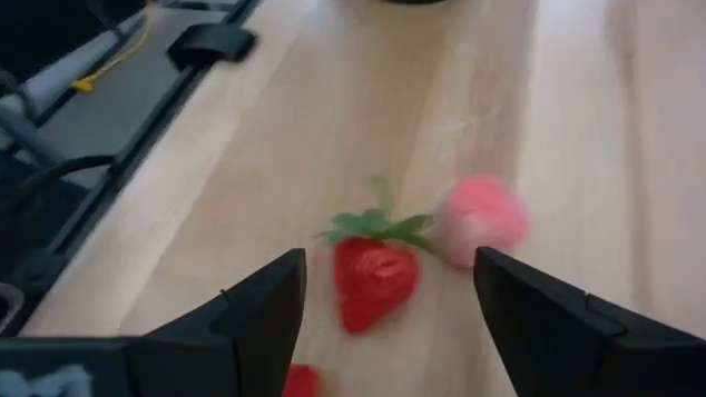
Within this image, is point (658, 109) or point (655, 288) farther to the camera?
point (658, 109)

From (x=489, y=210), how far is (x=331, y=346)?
0.07 meters

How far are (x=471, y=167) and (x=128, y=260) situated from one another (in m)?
0.16

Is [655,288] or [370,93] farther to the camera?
[370,93]

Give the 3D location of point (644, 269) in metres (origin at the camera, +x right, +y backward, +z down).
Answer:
(0.101, -0.123, 0.025)

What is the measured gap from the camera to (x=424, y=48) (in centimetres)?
20.3

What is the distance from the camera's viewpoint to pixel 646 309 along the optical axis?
0.384ft

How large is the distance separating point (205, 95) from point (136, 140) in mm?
46

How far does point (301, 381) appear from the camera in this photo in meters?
0.12

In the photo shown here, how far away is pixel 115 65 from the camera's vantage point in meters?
1.74

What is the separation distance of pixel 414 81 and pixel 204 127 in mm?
116

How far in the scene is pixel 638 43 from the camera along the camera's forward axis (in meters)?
0.18

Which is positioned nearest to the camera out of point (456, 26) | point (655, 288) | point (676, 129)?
point (655, 288)

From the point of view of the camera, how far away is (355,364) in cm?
12.2

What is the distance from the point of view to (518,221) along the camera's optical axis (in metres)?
0.12

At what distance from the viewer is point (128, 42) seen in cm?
183.7

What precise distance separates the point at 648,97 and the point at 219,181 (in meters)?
0.20

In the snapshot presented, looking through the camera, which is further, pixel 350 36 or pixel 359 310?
pixel 350 36

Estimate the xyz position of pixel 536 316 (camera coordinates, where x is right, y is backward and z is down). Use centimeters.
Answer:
(3.8, -7.4, 2.5)

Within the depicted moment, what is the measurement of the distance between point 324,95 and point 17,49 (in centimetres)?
221.4

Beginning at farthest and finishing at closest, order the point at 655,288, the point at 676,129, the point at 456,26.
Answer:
the point at 456,26 → the point at 676,129 → the point at 655,288

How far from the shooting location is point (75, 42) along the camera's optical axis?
1.80 metres

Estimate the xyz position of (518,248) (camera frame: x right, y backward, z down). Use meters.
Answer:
(0.062, -0.134, 0.019)
